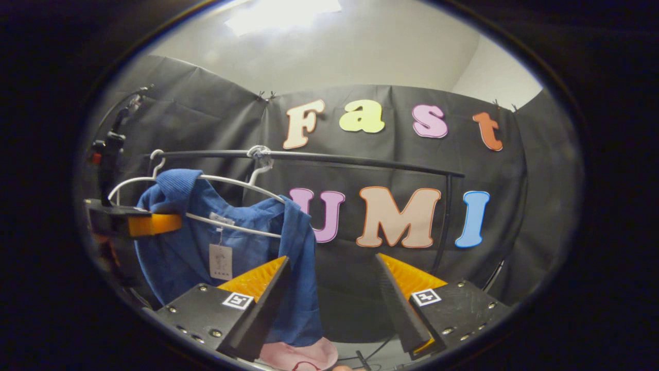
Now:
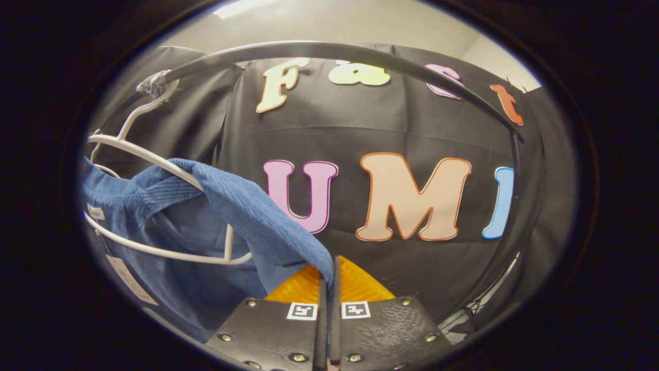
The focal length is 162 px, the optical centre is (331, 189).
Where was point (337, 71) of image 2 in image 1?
[345, 119]
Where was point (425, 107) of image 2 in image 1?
[409, 148]
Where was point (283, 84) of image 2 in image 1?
[304, 127]
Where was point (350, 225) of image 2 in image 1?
[352, 236]
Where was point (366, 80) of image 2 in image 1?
[367, 128]
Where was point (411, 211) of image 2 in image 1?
[394, 226]
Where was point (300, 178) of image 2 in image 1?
[318, 202]
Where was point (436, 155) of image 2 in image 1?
[414, 186]
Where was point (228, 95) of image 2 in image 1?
[257, 127]
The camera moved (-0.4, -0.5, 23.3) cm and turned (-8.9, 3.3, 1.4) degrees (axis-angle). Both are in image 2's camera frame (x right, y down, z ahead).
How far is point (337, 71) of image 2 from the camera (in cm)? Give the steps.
Match in image 1: (345, 119)
Lens distortion: too large to triangulate
Depth by eye ≈ 52.1 cm
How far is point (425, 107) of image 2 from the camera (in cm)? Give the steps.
Match in image 1: (409, 148)
Lens distortion: too large to triangulate
Depth by eye ≈ 43.0 cm
